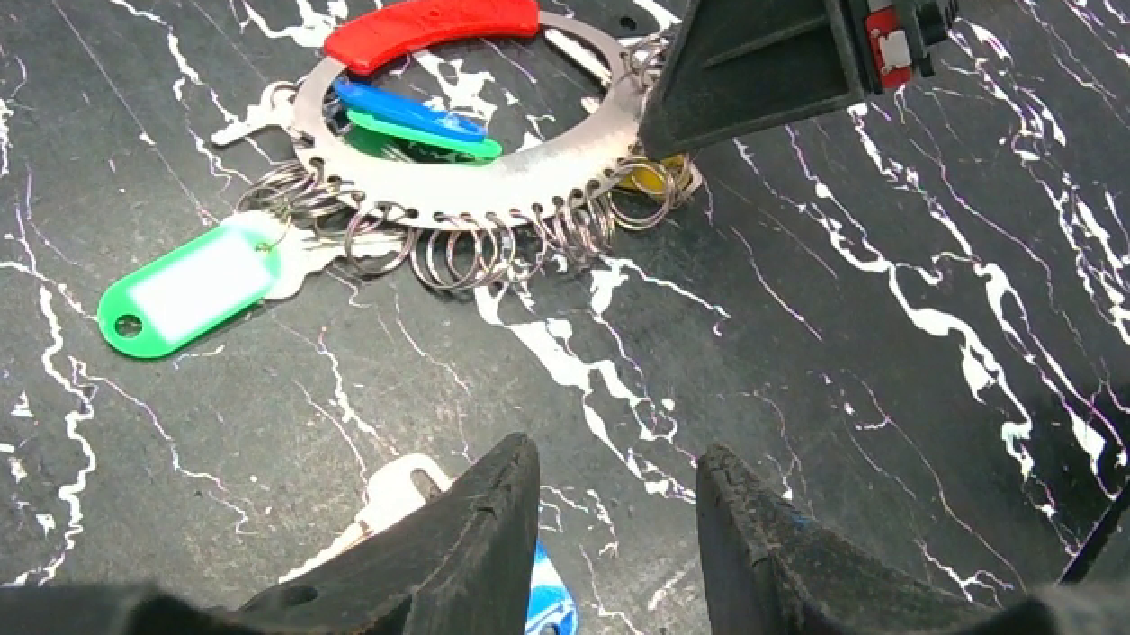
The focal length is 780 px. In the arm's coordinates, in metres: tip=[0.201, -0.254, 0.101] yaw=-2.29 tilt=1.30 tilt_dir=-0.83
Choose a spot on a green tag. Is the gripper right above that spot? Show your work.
Green tag: at (191, 281)
Going straight down, the gripper lands at: (501, 533)
Gap right in the picture ≈ -0.091 m
Gap up in the picture ≈ 0.060 m
Picture right, in the arm's axes = (cos(yaw), sin(yaw)) = (cos(-2.29), sin(-2.29)) = (-0.659, -0.752)
Picture up, in the arm's axes = (-sin(yaw), cos(yaw)) = (0.752, -0.659)
Move = gap right · picture right + gap up · picture up = -0.091 · (-0.659, -0.752) + 0.060 · (0.752, -0.659) = (0.105, 0.029) m
Goal = tip + move = (0.201, -0.254) + (0.105, 0.029) = (0.306, -0.225) m
Length of the move = √(0.105² + 0.029²) = 0.109 m
Lined up (within 0.02 m)? 0.109 ≥ 0.02, so no
